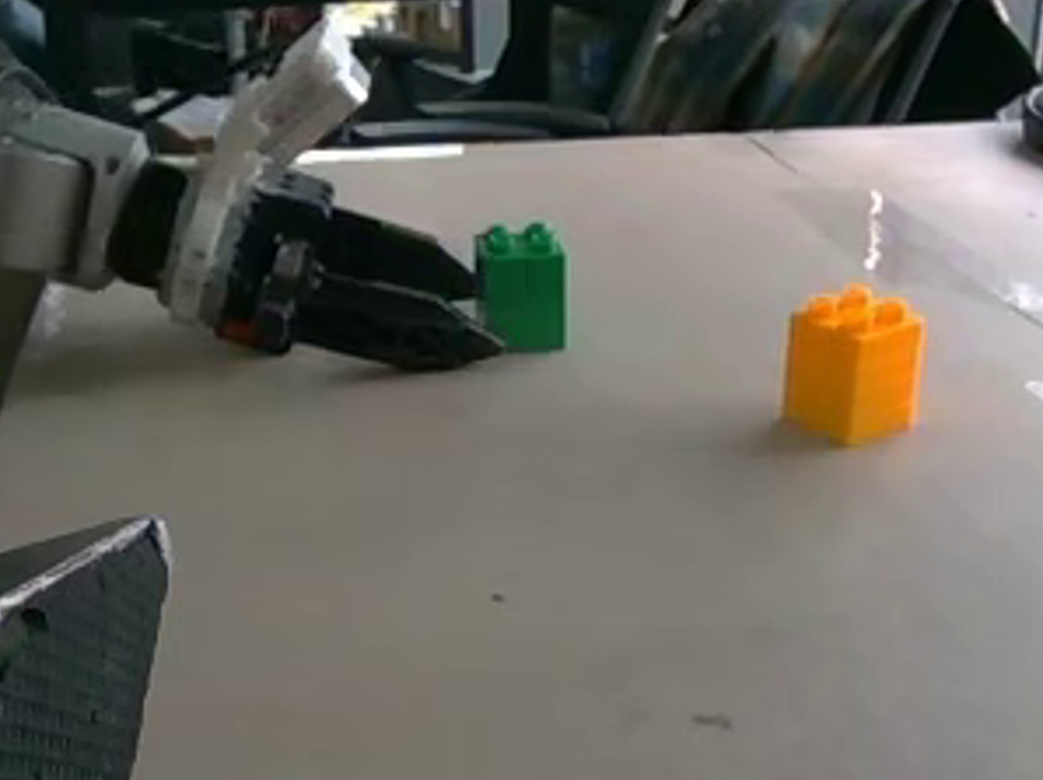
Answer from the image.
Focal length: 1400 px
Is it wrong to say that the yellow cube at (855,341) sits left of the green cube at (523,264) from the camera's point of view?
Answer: yes
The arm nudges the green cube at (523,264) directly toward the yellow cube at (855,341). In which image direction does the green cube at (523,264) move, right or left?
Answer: right
